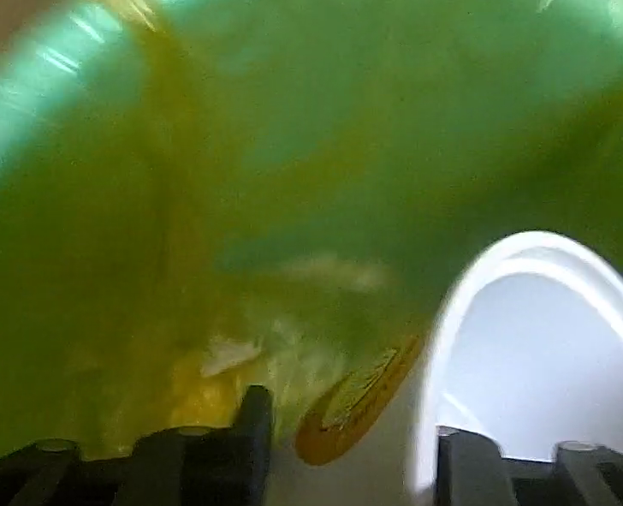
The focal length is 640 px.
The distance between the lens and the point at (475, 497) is 3 in.
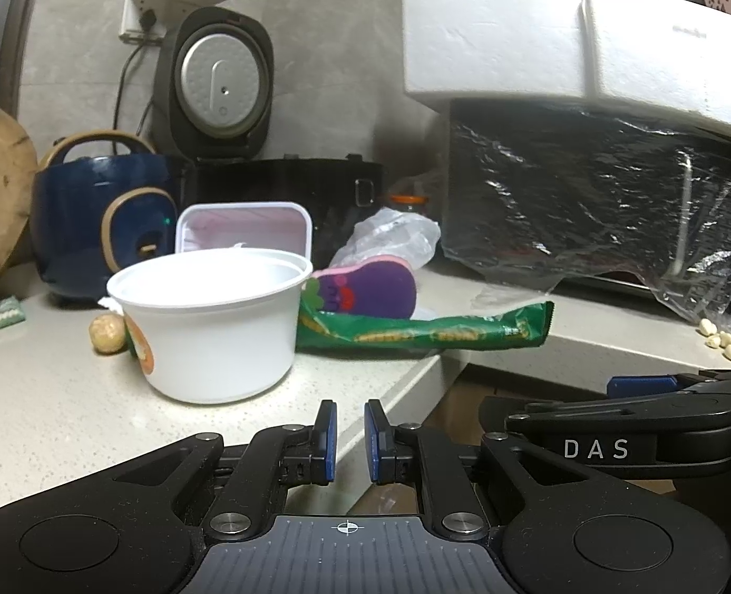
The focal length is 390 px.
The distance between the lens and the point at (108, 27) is 19 in.
